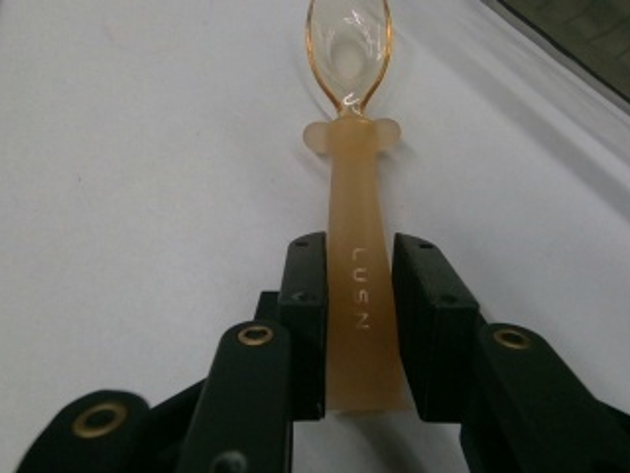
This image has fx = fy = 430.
### Range to pixel <426, 146>? (in inches) Tell me briefly.
The scene depth at pixel <426, 146> is 5.0 in.

### Please tell me whether pixel <40, 322> or pixel <583, 123> is farther from the camera. Tell me briefly.
For pixel <40, 322> versus pixel <583, 123>, the deeper object is pixel <583, 123>.

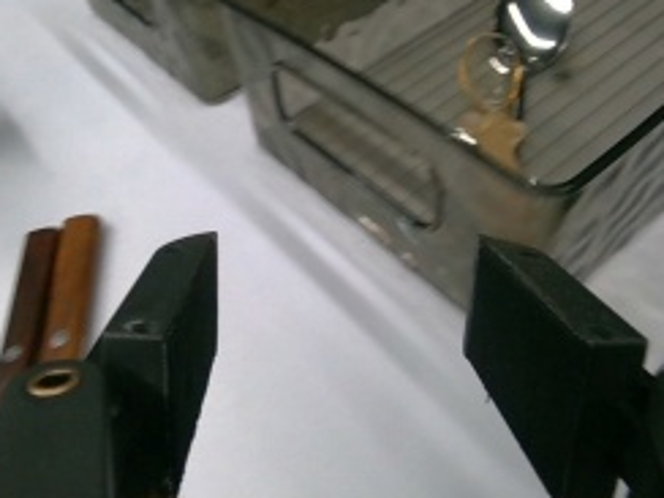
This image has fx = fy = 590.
### Range to pixel <551, 458>? (in inches) Tell me briefly.
The scene depth at pixel <551, 458> is 3.1 in.

### Please tell me whether pixel <608, 172> or pixel <36, 357> is farther from the camera. Tell me briefly.
For pixel <608, 172> versus pixel <36, 357>, the deeper object is pixel <36, 357>.

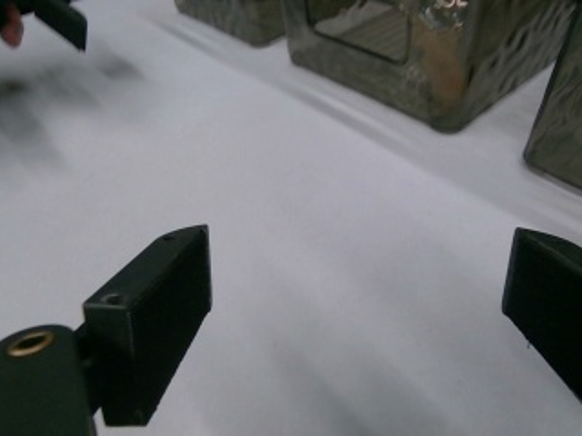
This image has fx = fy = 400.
### Range to pixel <488, 48>? (in inches) Tell me briefly.
The scene depth at pixel <488, 48> is 7.4 in.

### Please tell me whether pixel <481, 302> or pixel <468, 68> is farther from the camera. Tell me briefly.
For pixel <481, 302> versus pixel <468, 68>, the deeper object is pixel <468, 68>.

